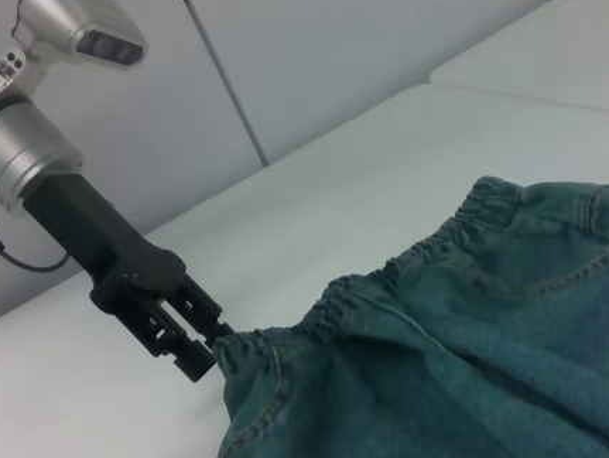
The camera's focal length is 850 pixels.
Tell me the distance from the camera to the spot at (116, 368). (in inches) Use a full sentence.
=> The depth of the spot at (116, 368) is 26.0 inches.
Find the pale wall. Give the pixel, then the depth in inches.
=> (345, 26), 36.8 inches
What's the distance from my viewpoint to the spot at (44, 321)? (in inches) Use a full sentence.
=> The spot at (44, 321) has a depth from the camera of 32.0 inches.
